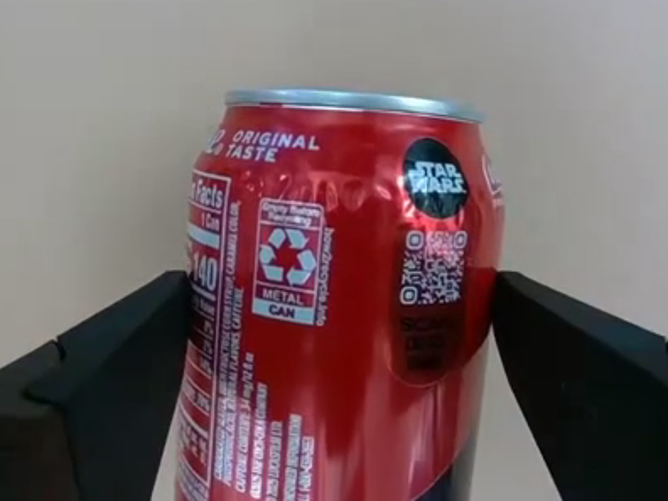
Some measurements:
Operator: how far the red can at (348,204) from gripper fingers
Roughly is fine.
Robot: Roughly 34 millimetres
